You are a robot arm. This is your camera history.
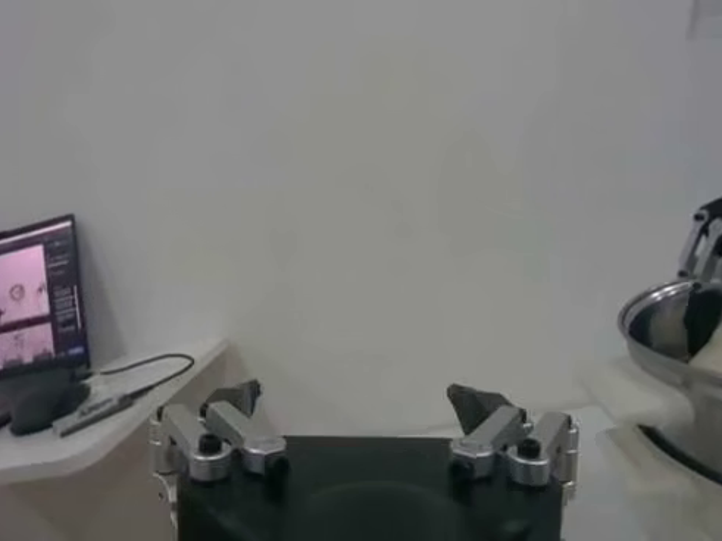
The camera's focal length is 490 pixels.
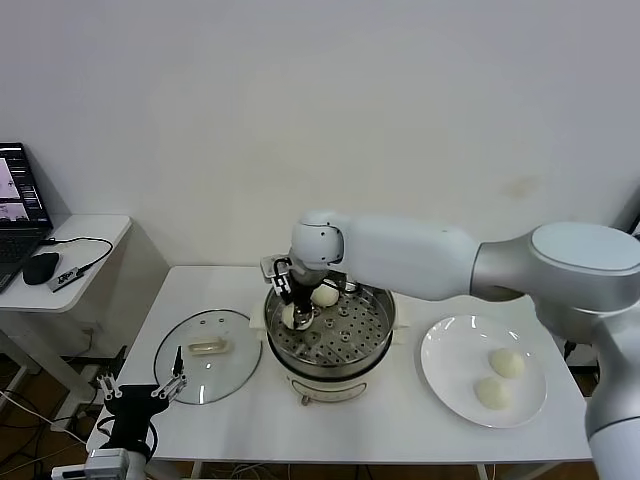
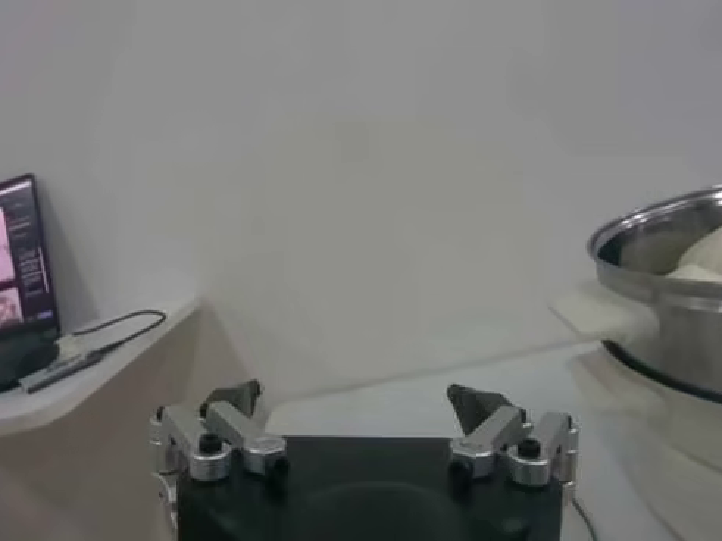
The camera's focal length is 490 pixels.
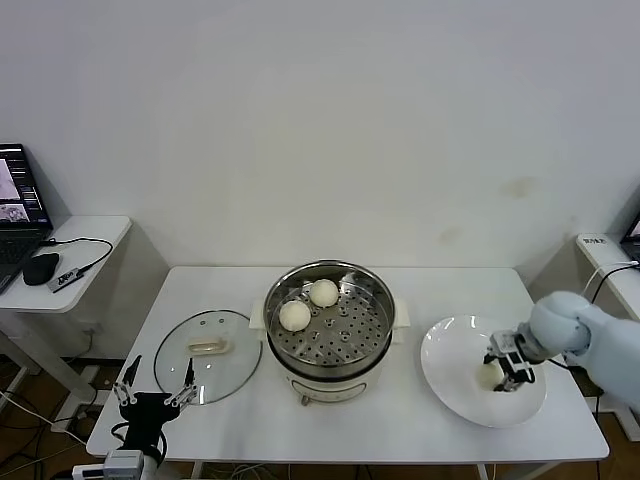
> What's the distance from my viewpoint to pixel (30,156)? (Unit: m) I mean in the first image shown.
I'd estimate 0.777 meters.
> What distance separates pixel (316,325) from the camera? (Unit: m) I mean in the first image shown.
I'd estimate 0.750 meters.
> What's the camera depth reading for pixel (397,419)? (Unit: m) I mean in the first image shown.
Maybe 0.753 meters.
